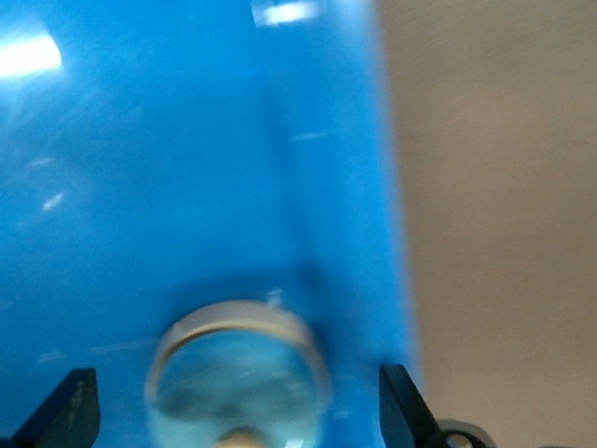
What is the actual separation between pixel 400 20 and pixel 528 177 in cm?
7.0

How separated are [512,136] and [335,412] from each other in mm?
120

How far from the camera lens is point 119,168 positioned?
0.505 ft

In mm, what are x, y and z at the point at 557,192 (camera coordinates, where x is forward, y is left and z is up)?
(170, -90, 11)

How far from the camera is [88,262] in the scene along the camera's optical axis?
0.542 ft

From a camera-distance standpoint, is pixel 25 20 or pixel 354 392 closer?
pixel 25 20

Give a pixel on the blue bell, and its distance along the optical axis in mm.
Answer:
(230, 379), 151 mm

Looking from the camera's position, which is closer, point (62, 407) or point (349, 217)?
point (62, 407)

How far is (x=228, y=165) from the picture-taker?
15.4 centimetres

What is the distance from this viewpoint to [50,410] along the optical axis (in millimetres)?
121

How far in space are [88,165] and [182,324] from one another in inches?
2.50

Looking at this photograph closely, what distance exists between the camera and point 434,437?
11.3cm

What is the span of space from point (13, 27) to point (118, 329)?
108 mm

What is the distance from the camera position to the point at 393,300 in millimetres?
175

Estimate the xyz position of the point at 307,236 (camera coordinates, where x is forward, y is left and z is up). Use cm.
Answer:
(16.3, -0.3, -0.4)

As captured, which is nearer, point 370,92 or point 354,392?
point 370,92

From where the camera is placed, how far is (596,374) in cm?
19.7

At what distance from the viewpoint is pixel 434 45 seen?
5.94 inches
